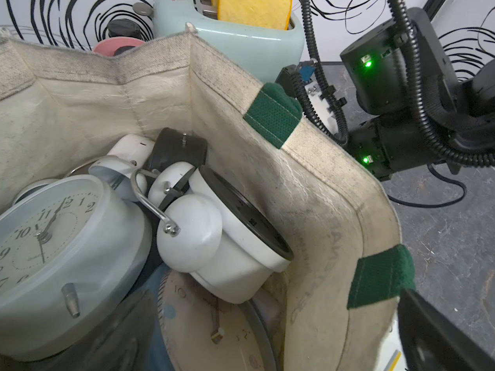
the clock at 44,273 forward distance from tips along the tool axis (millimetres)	49
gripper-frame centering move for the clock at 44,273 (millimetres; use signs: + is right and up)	[-141, -47]
